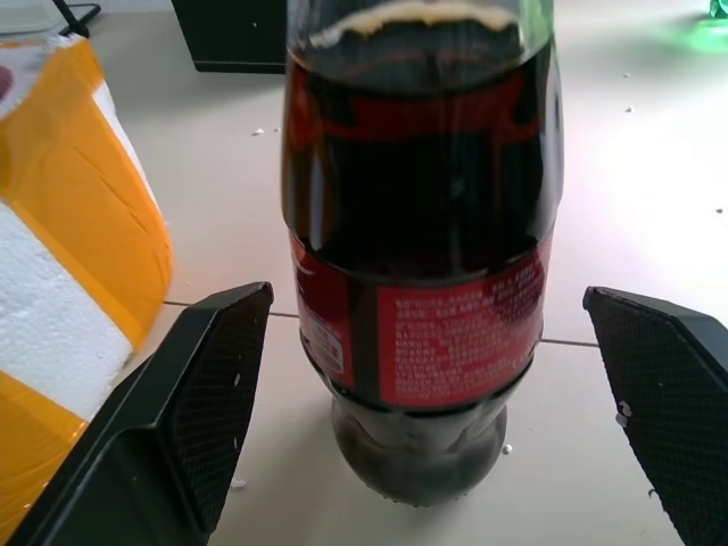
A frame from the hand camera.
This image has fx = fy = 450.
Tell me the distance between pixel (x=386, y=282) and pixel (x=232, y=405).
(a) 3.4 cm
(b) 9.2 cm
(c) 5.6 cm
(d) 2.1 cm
(a) 3.4 cm

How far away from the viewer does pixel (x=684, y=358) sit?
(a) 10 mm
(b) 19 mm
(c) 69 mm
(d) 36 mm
(c) 69 mm

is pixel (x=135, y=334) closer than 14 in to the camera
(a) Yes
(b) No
(a) Yes

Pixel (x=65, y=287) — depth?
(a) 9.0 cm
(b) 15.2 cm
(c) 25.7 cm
(b) 15.2 cm

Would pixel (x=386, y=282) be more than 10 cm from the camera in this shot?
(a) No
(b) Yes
(a) No

